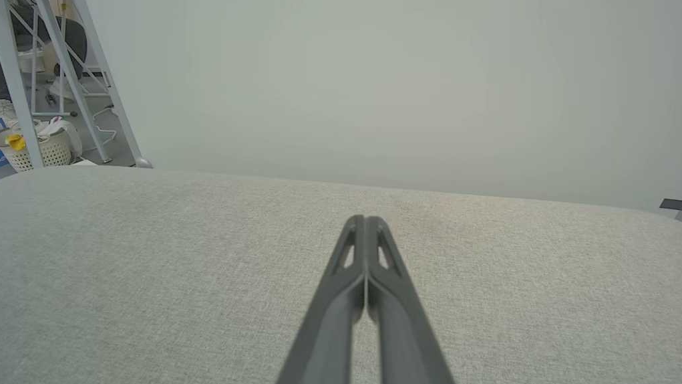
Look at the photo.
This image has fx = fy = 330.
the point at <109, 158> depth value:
133.3 cm
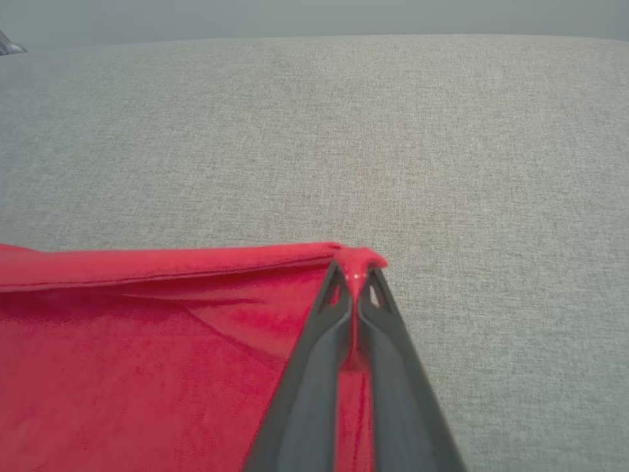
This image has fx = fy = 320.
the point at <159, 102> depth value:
25.0 cm
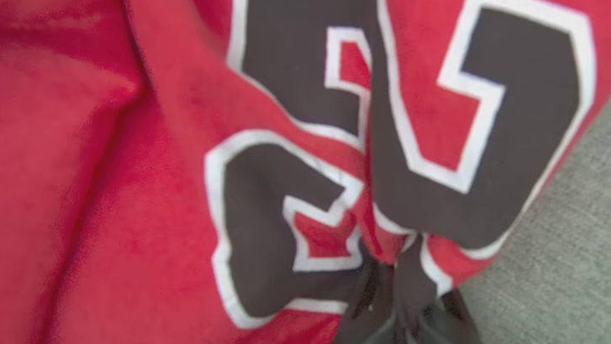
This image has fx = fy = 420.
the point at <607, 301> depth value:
6.9 cm
